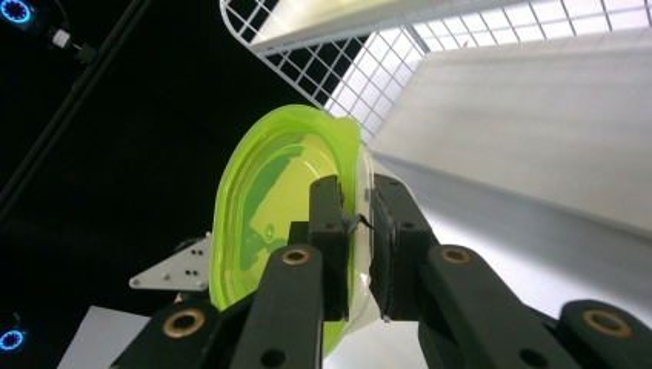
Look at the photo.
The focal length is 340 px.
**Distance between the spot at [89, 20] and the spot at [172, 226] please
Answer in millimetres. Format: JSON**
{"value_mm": 676}

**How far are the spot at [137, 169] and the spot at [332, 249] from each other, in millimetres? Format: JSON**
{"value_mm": 1189}

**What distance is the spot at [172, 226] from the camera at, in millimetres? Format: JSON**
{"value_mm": 1195}

